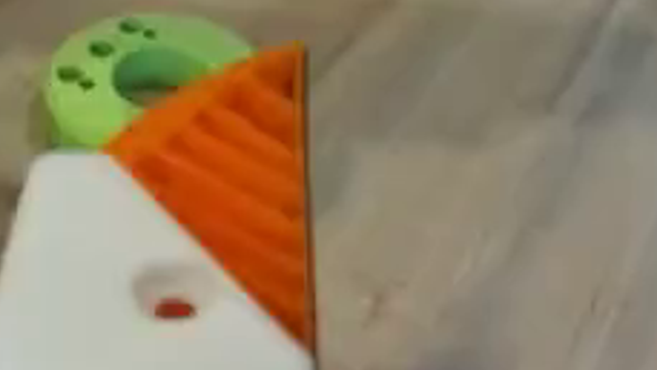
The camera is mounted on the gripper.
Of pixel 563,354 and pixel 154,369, pixel 563,354 is lower.
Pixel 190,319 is 0.190 m above the table.
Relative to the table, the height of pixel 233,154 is 0.179 m.
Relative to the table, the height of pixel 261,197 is 0.181 m.
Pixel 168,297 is 0.189 m above the table.
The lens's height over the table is 0.283 m.
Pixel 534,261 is 0.000 m above the table.
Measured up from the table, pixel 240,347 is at 0.193 m.
